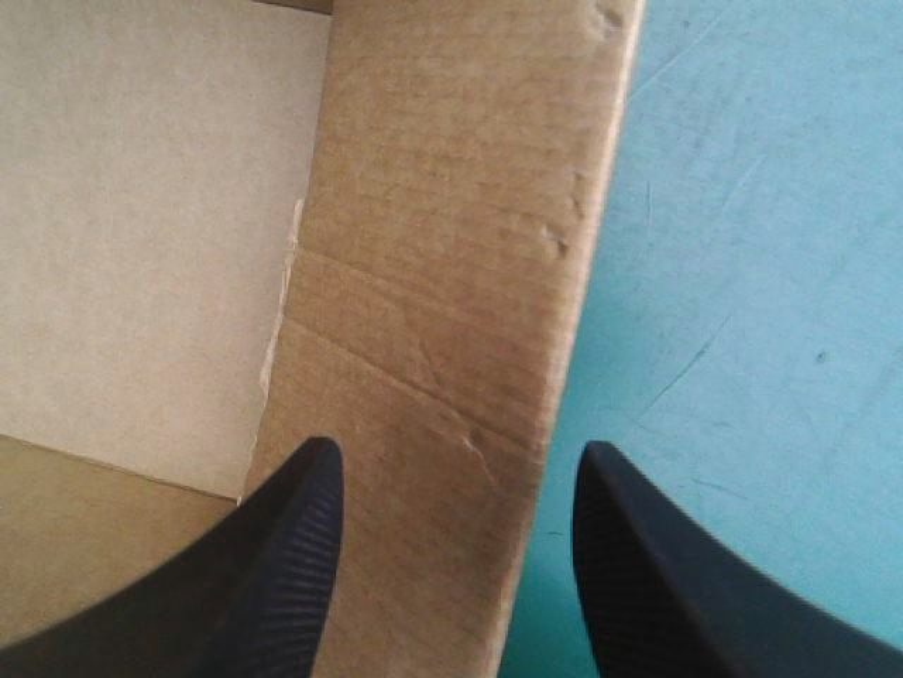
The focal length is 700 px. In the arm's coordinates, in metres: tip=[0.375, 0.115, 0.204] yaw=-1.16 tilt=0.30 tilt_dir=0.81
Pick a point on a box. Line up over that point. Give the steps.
Box: at (179, 345)
Where the gripper would land: (464, 466)
Error right in the picture ≈ -0.113 m
Error up in the picture ≈ 0.006 m
Picture right, in the arm's axes = (cos(yaw), sin(yaw)) = (cos(-1.16), sin(-1.16)) = (0.399, -0.917)
Picture up, in the arm's axes = (-sin(yaw), cos(yaw)) = (0.917, 0.399)
Move = error right × picture right + error up × picture up = -0.113 × (0.399, -0.917) + 0.006 × (0.917, 0.399) = (-0.040, 0.106) m
Goal = tip + move = (0.375, 0.115) + (-0.040, 0.106) = (0.335, 0.221) m
Length of the move = √((-0.040)² + 0.106²) = 0.113 m
Lined up before the move (within 0.02 m)? 0.113 ≥ 0.02, so no
